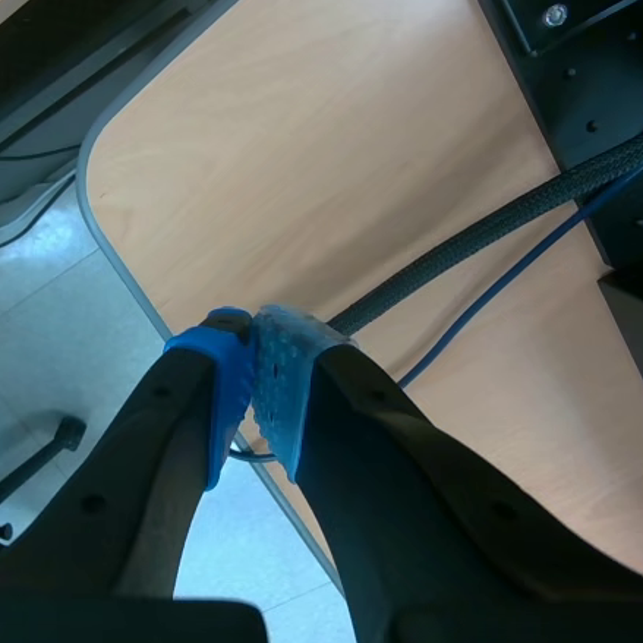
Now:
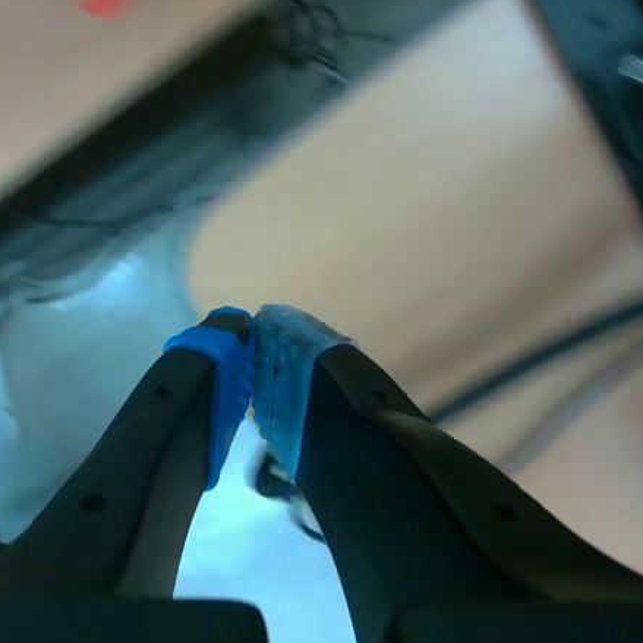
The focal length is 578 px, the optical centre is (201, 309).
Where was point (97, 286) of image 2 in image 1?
[30, 234]
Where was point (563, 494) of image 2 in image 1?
[468, 391]
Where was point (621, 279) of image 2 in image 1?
[518, 176]
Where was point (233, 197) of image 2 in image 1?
[135, 108]
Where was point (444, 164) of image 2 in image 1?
[345, 65]
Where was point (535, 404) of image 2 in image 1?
[440, 306]
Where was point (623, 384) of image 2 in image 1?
[520, 281]
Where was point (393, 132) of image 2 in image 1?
[293, 33]
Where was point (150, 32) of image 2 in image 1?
out of view
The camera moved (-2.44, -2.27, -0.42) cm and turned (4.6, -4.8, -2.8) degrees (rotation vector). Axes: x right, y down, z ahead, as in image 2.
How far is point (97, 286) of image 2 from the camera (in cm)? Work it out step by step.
Same point in image 1: (30, 234)
Lens distortion: small
Without the rotation = (30, 234) rotated by (-4.6, 4.8, 2.8) degrees = (85, 275)
Shift in x = 85 - 97 = -12 px
Pixels from centre = 85 - 201 = -116 px
Depth = (focal length * move right - pixels from centre * move ahead) / shift = (578 * (-2.44) - (-116) * (-0.42)) / (-12) = (-1410.32 - 48.72) / (-12) = -1459.04 / (-12) = 121.6 cm
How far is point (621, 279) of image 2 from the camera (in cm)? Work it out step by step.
Same point in image 1: (518, 176)
Lens distortion: small
Without the rotation = (518, 176) rotated by (-4.6, 4.8, 2.8) degrees = (584, 236)
Shift in y = 236 - 279 = -43 px
Pixels from centre = 236 - 309 = -73 px
Depth = (focal length * move down - pixels from centre * move ahead) / shift = (578 * (-2.27) - (-73) * (-0.42)) / (-43) = (-1312.06 - 30.66) / (-43) = -1342.72 / (-43) = 31.2 cm
